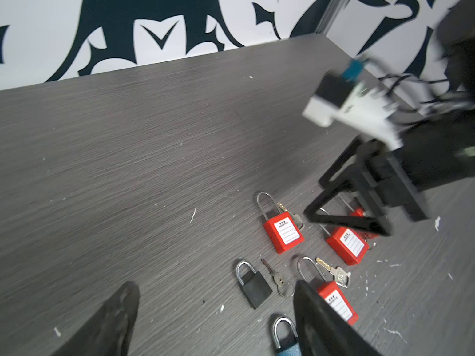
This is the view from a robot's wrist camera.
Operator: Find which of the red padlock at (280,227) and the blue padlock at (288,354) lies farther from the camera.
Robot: the red padlock
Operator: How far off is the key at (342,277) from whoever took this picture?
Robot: about 298 millimetres
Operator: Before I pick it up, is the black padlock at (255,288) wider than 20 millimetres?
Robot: yes
